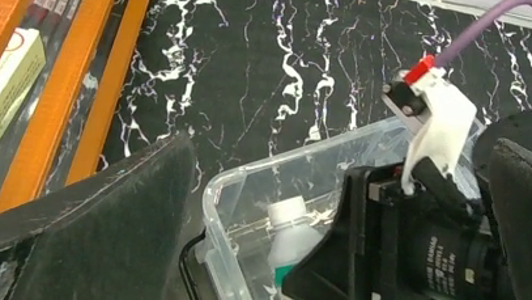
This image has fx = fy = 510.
### Is the gripper going to be short of the bottle at pixel [294, 239] even after moving 20 centimetres in the direction it points?
A. No
B. Yes
A

### How far must I push the gripper forward so the fingertips line up with the box at pixel [21, 63]?
A. 13.1 centimetres
B. 20.3 centimetres
C. 31.3 centimetres
D. 8.5 centimetres
A

### is the bottle at pixel [294, 239] on the gripper's right side
A. No
B. Yes
A

### How much do the fingers need to go left or right to get in line with the box at pixel [21, 63]?
A. 20.1 centimetres to the right
B. 20.1 centimetres to the left
B

